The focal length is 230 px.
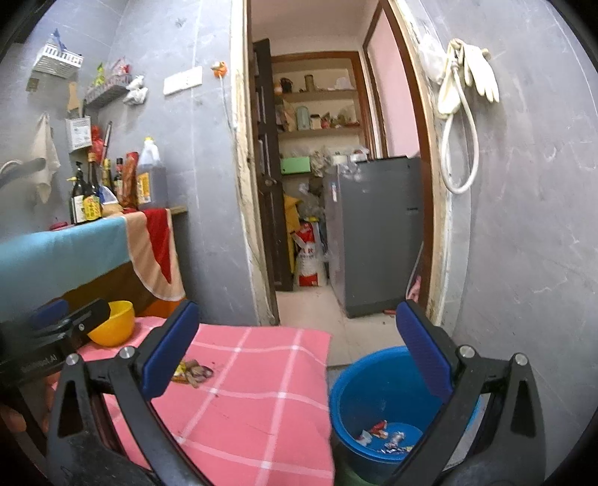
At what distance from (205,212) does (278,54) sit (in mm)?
1864

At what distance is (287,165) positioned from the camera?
178.1 cm

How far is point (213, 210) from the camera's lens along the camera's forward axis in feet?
2.484

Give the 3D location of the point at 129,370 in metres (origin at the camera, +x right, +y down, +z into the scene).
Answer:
(-0.057, 0.046, 0.053)

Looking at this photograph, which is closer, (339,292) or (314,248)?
(339,292)

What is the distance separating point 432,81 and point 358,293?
107.9 centimetres

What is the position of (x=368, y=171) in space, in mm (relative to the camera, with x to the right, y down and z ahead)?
(361, -326, 1050)

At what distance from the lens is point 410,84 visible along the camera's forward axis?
711mm

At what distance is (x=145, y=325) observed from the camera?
40.9cm

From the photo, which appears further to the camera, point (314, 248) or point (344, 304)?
point (314, 248)

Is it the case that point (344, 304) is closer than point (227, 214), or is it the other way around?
point (227, 214)

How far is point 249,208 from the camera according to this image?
762 millimetres

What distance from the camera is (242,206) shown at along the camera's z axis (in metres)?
0.757

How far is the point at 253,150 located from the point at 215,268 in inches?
17.73

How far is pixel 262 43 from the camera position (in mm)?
1299

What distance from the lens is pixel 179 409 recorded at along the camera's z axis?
0.212m

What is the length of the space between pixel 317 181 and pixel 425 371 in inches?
64.27

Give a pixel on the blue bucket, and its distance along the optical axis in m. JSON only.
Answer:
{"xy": [358, 378], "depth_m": 0.381}
